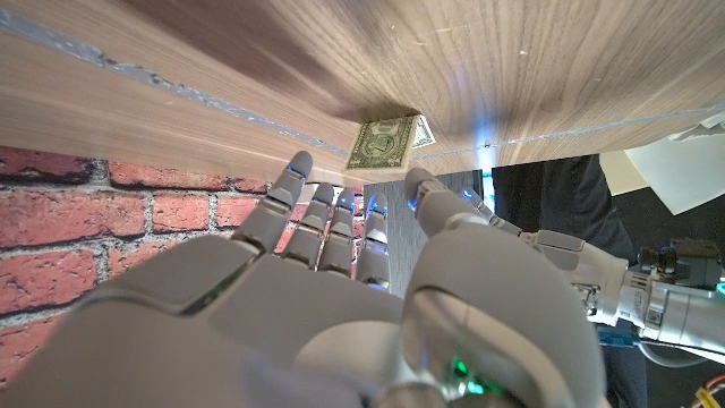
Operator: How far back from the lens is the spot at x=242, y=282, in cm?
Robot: 6.2cm
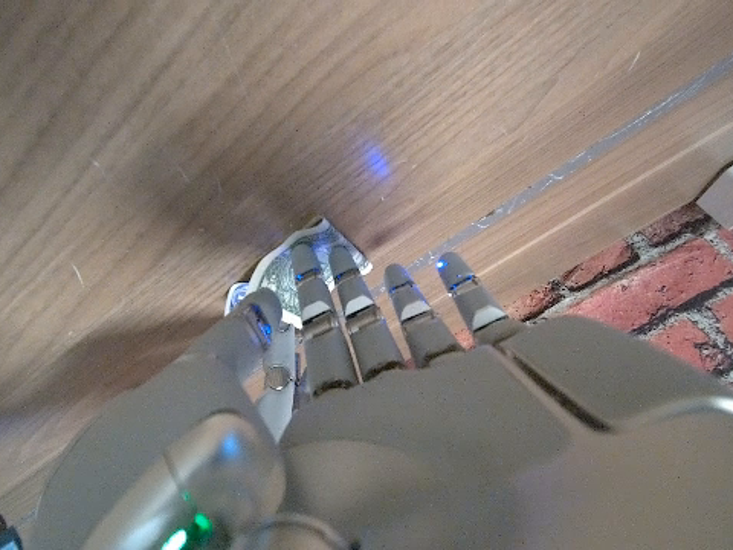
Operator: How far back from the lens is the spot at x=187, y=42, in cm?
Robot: 9.1cm
